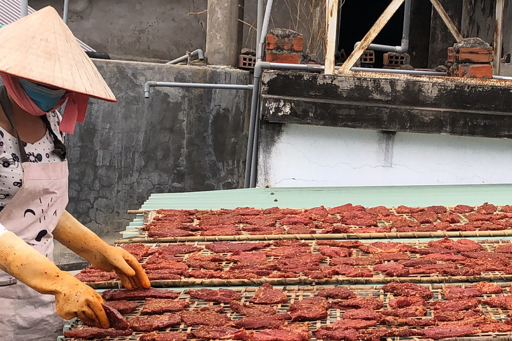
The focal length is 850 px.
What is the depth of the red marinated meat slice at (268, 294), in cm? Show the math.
Edge pixels: (250, 297), (287, 299)
Actual span ≈ 15.1 cm
Apparent span = √((287 − 250)² + (299 − 297)²) = 37 px
Depth = focal length × actual span ÷ apparent span = 850 × 15.1 ÷ 37 = 346.9 cm
